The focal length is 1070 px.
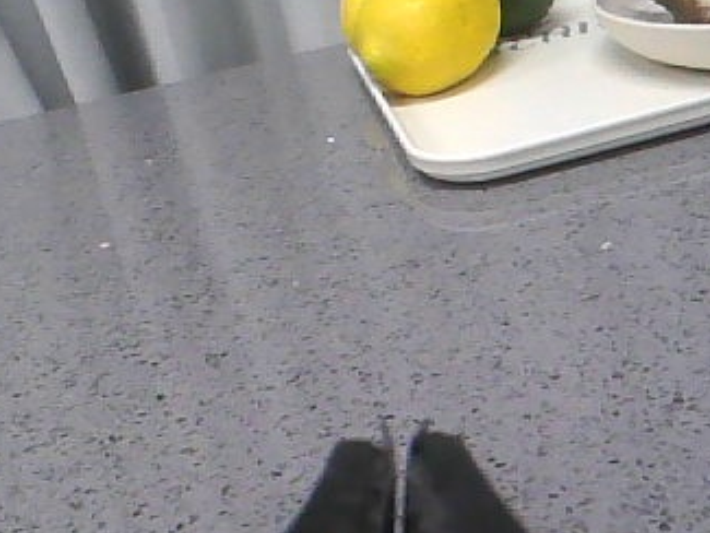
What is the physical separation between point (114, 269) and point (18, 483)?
14.0 cm

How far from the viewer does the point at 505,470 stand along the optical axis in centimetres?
25.1

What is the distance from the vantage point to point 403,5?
507 millimetres

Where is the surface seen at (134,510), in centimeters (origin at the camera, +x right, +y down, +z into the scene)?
(-5.5, 6.1, 27.3)

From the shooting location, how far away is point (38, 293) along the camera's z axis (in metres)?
0.421

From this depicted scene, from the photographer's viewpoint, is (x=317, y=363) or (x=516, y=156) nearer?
(x=317, y=363)

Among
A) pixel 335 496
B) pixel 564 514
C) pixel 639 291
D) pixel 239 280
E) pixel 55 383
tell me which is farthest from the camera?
pixel 239 280

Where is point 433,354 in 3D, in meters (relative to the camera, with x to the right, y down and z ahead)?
(0.023, 0.025, 0.307)

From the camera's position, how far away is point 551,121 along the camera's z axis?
458 mm

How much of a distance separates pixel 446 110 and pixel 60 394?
24.5cm

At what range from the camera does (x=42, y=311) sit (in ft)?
1.326

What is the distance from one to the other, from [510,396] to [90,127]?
1.397 ft

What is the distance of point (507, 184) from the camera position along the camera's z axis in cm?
41.3

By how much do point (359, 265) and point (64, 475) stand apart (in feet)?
0.416

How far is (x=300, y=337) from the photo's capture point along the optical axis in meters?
0.336

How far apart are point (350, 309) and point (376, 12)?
21.8 cm

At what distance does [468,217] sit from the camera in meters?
0.394

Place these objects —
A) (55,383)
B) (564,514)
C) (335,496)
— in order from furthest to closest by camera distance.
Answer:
(55,383) → (564,514) → (335,496)

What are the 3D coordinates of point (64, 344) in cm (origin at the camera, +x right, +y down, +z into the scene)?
(-10.0, 2.7, 37.3)

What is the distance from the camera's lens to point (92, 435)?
0.311 meters

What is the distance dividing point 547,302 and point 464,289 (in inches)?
1.21

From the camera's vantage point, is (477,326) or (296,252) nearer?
(477,326)

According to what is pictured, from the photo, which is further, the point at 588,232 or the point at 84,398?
the point at 588,232
